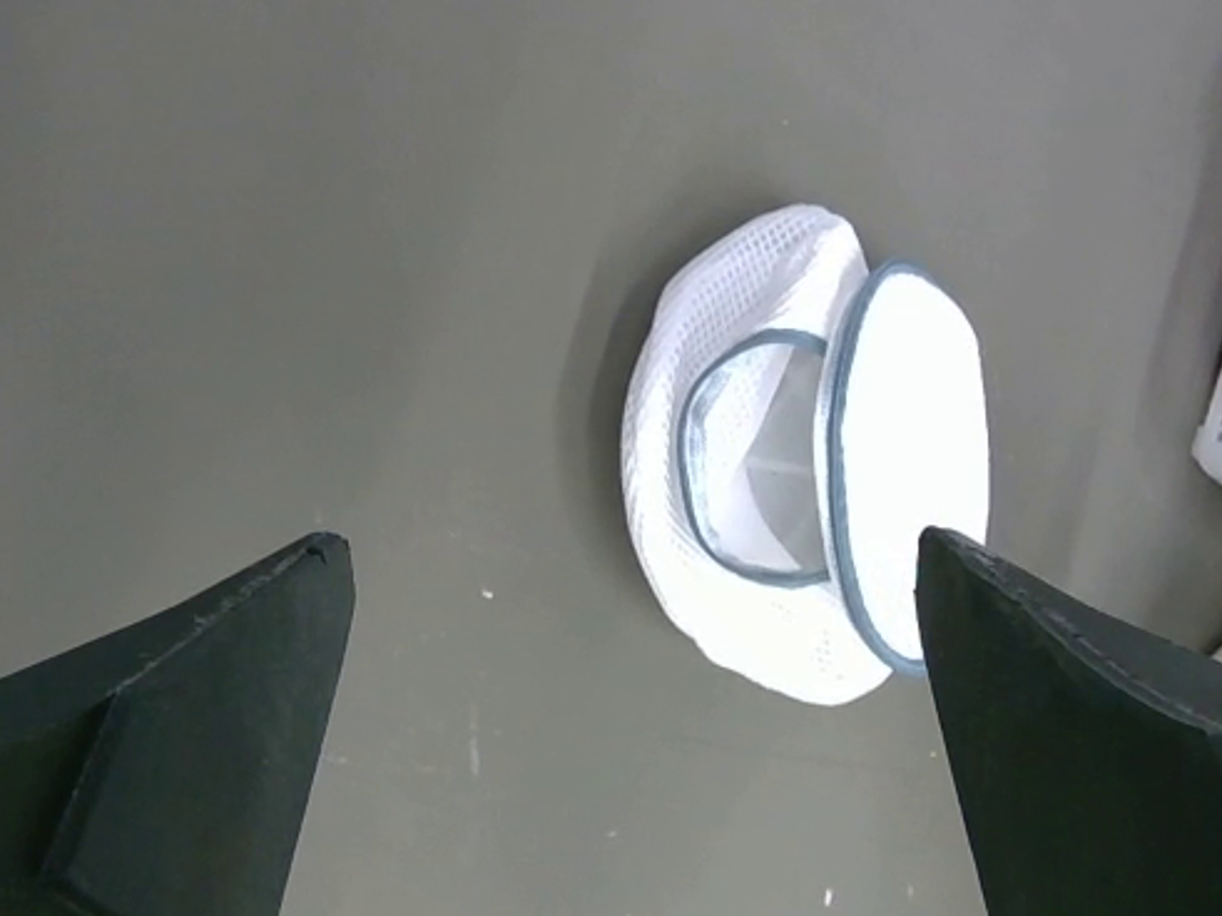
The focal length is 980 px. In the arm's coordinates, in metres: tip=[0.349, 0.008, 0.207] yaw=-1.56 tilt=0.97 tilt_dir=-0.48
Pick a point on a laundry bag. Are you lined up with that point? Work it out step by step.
Laundry bag: at (805, 401)
Going straight down, the gripper lands at: (300, 465)
Offset right in the picture ≈ 0.160 m
Offset up in the picture ≈ 0.018 m
Picture right, in the arm's axes = (cos(yaw), sin(yaw)) = (cos(-1.56), sin(-1.56)) = (0.011, -1.000)
Picture up, in the arm's axes = (-sin(yaw), cos(yaw)) = (1.000, 0.011)
Move = offset right × picture right + offset up × picture up = 0.160 × (0.011, -1.000) + 0.018 × (1.000, 0.011) = (0.020, -0.160) m
New position = tip + move = (0.349, 0.008) + (0.020, -0.160) = (0.369, -0.152) m
Distance to move = √(0.020² + (-0.160)²) = 0.161 m
Lined up (within 0.02 m)? 0.161 ≥ 0.02, so no
